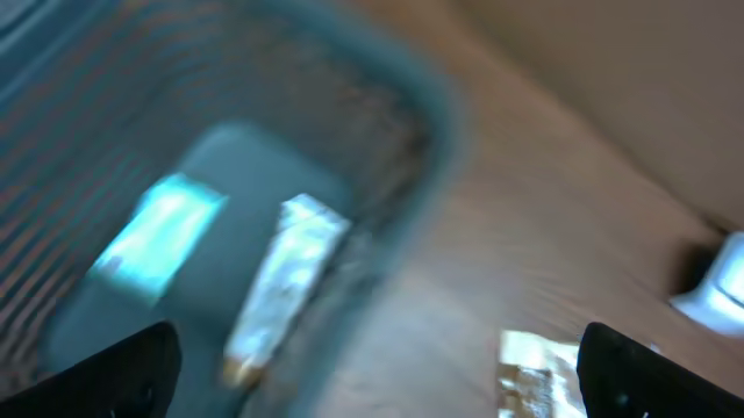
**Question:** Packing a shelf left to right in the order shown in the photo, does the pale blue packet located at (157,226) go in after or before the whitish packet located at (285,285)?
**Answer:** before

**Question:** Which direction, right or left as seen in the image, should the whitish packet located at (285,285) be nudged to get it closer to the pale blue packet located at (157,226)?
**Answer:** left

